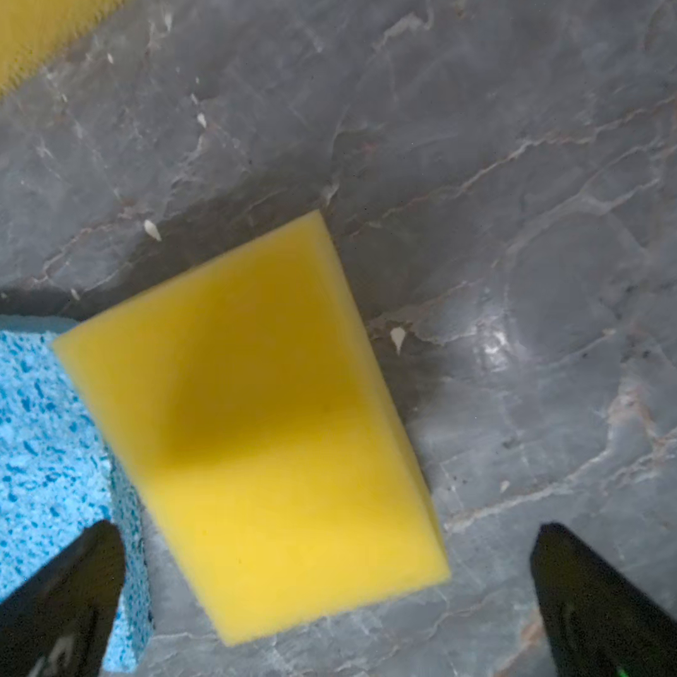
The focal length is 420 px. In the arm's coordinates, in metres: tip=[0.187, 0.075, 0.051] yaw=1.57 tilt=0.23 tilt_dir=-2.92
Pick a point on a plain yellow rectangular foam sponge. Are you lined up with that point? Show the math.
Plain yellow rectangular foam sponge: pixel (256, 425)
Where the gripper would land: (340, 494)
Error right in the image ≈ -0.021 m
Error up in the image ≈ 0.018 m
Image right, in the arm's axes = (cos(yaw), sin(yaw)) = (cos(1.57), sin(1.57)) = (0.001, 1.000)
Image up, in the arm's axes = (-sin(yaw), cos(yaw)) = (-1.000, 0.001)
Move = error right * image right + error up * image up = -0.021 * (0.001, 1.000) + 0.018 * (-1.000, 0.001) = (-0.018, -0.021) m
New position = tip + move = (0.187, 0.075) + (-0.018, -0.021) = (0.169, 0.054) m
Distance to move = sqrt((-0.018)^2 + (-0.021)^2) = 0.028 m
Lined up (within 0.02 m)? 0.028 >= 0.02, so no
